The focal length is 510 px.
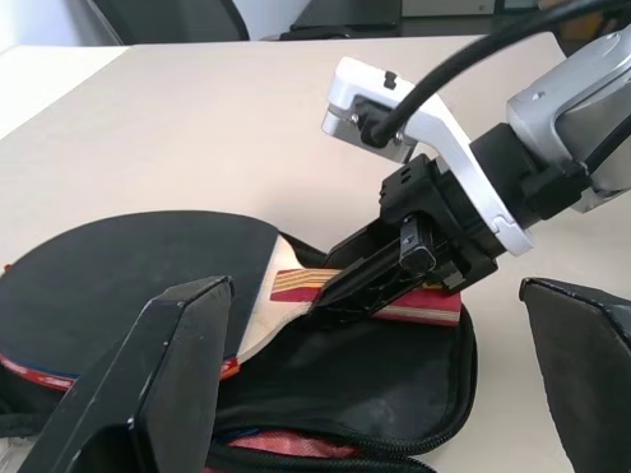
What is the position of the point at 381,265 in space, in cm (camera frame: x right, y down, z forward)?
(3.1, 1.4, 23.3)

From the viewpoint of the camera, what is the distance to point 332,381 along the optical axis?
9.83 inches

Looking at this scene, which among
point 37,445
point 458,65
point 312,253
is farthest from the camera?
point 312,253

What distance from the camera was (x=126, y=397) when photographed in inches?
2.41

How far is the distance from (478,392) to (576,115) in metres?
0.135

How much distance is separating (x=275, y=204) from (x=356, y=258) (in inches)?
5.65

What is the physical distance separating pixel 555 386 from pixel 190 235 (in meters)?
0.247

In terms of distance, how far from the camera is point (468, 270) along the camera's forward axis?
0.229 metres

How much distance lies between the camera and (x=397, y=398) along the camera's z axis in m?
0.239

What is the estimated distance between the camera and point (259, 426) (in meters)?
0.227

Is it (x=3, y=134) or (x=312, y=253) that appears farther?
(x=3, y=134)

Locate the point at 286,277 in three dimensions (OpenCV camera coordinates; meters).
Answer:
(-0.015, 0.022, 0.270)

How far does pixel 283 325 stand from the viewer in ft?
0.828

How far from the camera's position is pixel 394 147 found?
0.217m

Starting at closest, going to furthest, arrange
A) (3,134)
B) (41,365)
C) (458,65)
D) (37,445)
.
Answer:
(37,445) → (458,65) → (41,365) → (3,134)

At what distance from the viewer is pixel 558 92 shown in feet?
0.675

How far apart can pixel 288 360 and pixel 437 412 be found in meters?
0.079

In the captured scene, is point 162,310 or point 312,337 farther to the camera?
point 312,337

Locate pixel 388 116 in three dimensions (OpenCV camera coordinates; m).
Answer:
(0.026, -0.043, 0.182)

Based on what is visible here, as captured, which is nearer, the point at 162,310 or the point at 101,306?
the point at 162,310

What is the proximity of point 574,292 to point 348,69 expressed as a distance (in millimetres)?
139

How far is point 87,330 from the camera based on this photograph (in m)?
0.242
